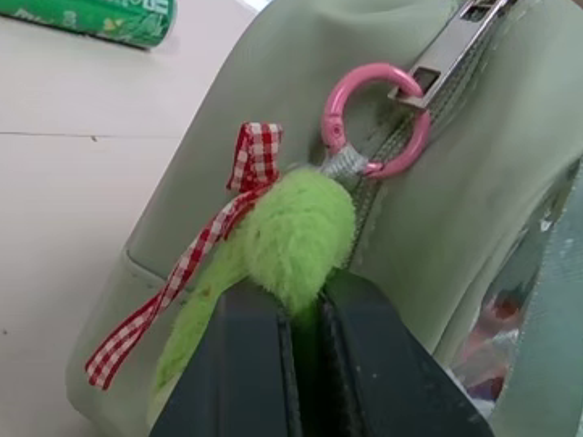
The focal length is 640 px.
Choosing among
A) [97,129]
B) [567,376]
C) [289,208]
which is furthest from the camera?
[97,129]

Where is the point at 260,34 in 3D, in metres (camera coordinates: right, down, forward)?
(-0.007, -0.041, 0.143)

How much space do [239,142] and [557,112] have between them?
59 mm

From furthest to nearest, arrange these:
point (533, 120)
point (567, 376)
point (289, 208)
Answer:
point (567, 376) > point (533, 120) > point (289, 208)

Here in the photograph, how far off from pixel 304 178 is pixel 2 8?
39.1cm

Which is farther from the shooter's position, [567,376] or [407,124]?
[567,376]

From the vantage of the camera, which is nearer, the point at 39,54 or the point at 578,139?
the point at 578,139

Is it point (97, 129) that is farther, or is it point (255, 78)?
point (97, 129)

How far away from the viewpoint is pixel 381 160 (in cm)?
12.4

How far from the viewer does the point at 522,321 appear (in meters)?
0.143

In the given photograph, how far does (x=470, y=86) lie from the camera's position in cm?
12.5

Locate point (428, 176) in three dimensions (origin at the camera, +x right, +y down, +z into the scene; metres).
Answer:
(0.025, -0.008, 0.122)

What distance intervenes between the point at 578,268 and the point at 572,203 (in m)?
0.018

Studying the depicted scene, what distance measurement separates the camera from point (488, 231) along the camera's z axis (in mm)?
114

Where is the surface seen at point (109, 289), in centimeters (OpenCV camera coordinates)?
(-4.7, 1.8, 16.1)

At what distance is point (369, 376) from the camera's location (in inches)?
2.73

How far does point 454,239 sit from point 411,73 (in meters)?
0.034

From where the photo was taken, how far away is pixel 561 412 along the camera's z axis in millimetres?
158

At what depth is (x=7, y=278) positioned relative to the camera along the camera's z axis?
0.739ft

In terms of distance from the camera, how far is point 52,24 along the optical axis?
1.481 ft

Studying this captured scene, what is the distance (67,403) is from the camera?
0.193 meters

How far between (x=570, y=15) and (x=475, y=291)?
0.061 m

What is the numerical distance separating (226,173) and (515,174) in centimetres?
6.0
